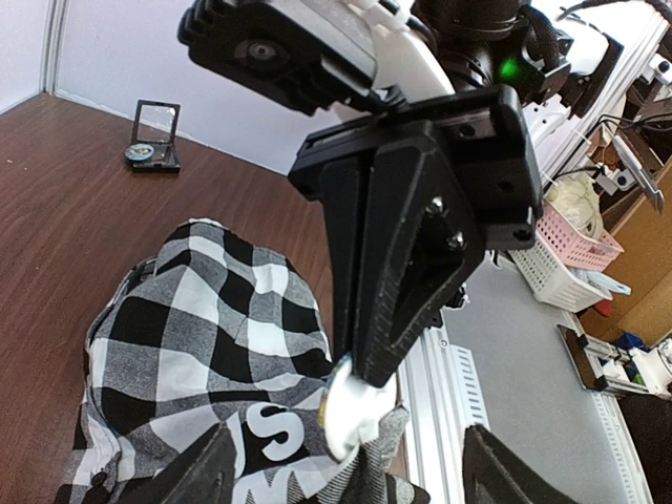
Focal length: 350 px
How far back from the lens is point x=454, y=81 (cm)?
14.9 cm
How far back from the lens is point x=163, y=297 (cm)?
24.1 cm
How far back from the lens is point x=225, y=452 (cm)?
8.7 cm
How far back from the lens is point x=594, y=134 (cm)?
54.9 cm
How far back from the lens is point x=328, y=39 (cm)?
7.8 cm
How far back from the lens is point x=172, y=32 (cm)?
46.4 cm
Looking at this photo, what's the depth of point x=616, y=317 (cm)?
204.2 cm
